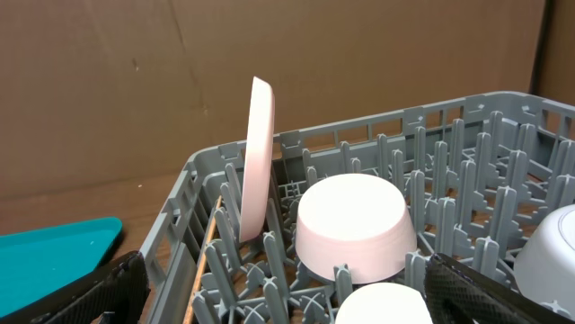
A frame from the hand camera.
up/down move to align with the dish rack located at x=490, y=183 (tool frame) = down 11.6 cm
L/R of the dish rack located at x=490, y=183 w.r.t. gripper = right
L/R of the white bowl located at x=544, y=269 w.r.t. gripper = right
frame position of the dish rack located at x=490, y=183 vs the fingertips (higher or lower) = higher
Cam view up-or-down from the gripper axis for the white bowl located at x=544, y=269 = down
